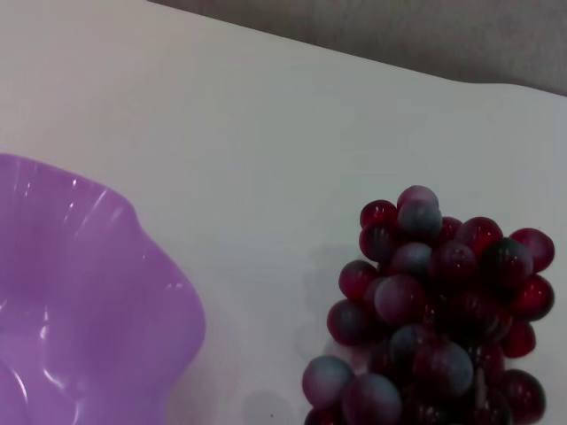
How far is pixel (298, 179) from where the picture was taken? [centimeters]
34.1 centimeters
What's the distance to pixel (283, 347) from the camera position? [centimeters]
24.3 centimeters
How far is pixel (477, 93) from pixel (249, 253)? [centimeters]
27.3 centimeters
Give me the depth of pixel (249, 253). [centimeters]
28.6 centimeters
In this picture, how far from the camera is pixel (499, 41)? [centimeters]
45.2 centimeters
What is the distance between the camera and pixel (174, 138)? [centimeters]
36.3 centimeters
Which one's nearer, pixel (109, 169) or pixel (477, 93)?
pixel (109, 169)
